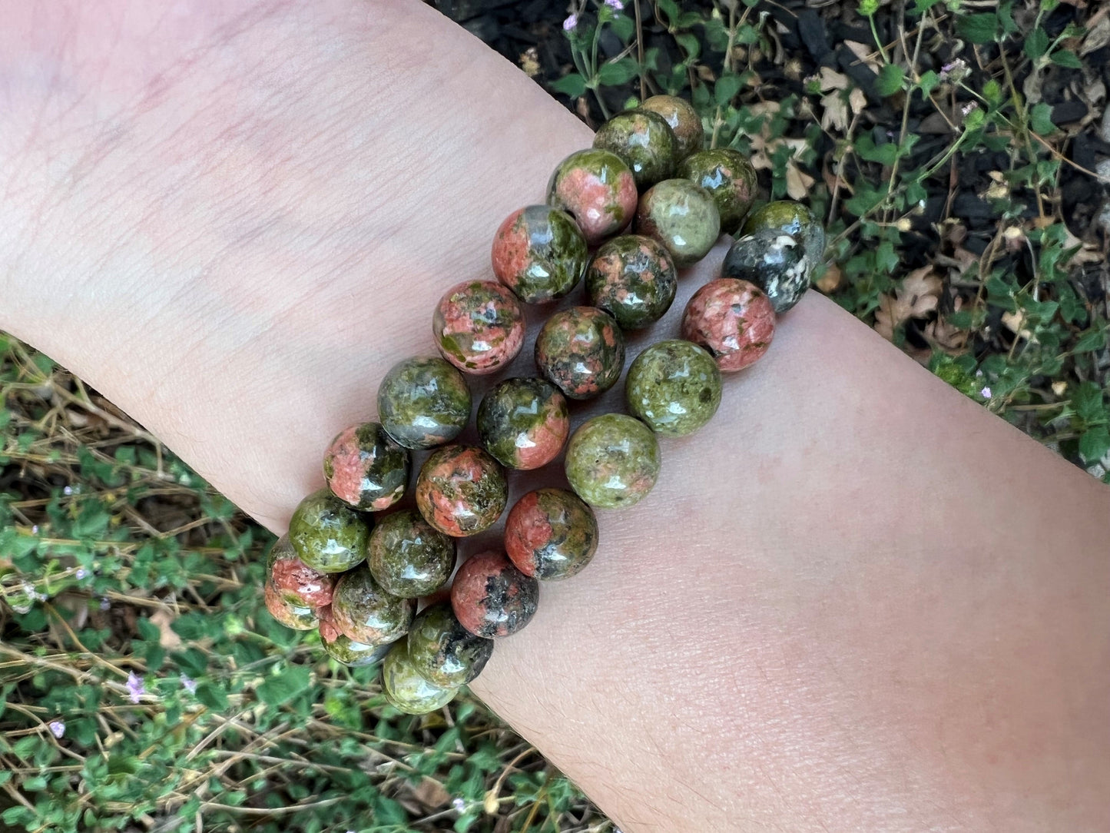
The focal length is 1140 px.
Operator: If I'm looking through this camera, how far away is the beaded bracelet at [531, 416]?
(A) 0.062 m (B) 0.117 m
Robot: B
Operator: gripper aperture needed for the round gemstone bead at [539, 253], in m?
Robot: 0.010 m.
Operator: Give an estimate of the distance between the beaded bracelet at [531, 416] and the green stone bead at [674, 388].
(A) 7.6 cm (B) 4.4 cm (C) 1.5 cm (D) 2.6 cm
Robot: C
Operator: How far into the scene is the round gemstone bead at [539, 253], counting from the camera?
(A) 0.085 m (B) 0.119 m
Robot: B
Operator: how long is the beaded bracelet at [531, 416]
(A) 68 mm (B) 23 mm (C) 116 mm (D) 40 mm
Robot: A
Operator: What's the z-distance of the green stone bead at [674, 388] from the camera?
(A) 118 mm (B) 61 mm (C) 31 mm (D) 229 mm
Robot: A
